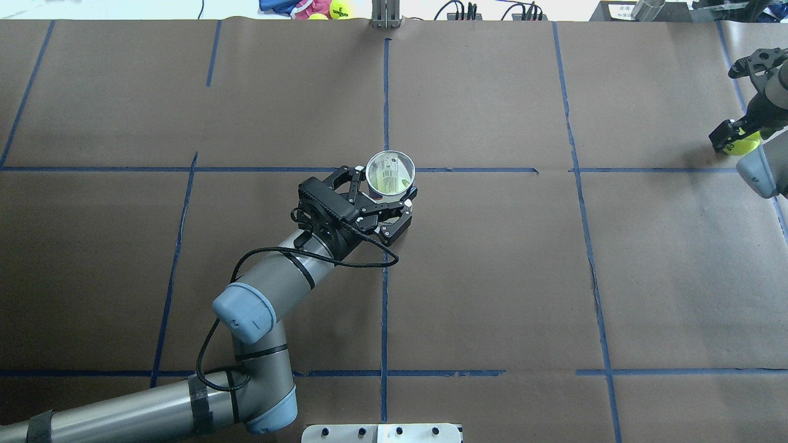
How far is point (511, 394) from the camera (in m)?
0.74
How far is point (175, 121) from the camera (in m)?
0.93
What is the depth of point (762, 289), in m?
0.82
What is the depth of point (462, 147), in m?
0.92
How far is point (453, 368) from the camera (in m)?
0.76
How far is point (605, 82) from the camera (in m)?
0.98
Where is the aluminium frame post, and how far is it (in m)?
(385, 15), 0.993 m
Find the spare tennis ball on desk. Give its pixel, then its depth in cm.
(338, 9), 112.0 cm
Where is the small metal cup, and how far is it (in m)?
(642, 12), 1.078 m
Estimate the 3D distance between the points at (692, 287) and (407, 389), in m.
0.57
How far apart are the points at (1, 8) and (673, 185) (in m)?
1.73
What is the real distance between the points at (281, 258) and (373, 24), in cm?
70.2
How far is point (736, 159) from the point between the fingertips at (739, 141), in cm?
3.8
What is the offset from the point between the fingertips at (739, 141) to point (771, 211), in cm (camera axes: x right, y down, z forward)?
4.7, 14.5, -2.2
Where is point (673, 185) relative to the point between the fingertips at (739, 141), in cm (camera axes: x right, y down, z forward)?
-13.6, 9.0, 0.2
